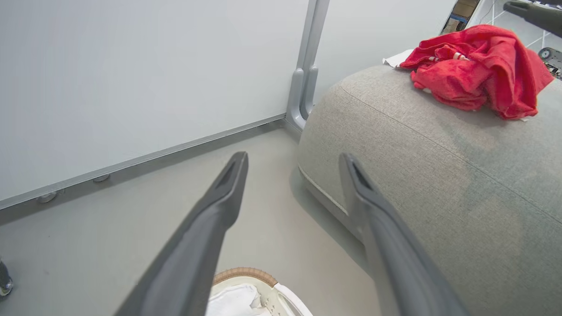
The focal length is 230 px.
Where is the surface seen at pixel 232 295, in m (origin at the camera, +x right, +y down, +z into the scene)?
(-0.070, 0.201, 0.338)

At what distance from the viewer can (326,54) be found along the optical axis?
739 mm

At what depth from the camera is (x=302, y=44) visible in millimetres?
652

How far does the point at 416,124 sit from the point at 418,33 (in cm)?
99.3

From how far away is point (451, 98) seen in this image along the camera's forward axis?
0.346 m

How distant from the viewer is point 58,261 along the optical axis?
425 millimetres

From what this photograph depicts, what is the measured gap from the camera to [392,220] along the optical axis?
7.1cm

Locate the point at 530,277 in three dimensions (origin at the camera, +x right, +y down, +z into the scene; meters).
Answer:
(0.322, 0.156, 0.268)

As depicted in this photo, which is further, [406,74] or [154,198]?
[154,198]

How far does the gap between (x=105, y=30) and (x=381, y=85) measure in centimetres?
49.3

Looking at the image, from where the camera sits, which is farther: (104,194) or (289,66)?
(289,66)

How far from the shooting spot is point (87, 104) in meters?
0.411

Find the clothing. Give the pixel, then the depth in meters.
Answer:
(478, 66), 0.317 meters

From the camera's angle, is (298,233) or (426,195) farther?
(298,233)

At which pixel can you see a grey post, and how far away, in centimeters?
[307, 80], 75.2 centimeters

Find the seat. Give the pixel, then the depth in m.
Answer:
[431, 173], 0.328 m

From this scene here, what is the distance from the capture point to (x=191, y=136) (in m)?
0.609

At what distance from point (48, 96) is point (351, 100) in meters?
0.528

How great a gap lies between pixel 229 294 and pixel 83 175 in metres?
0.419

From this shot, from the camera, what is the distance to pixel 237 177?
0.089m
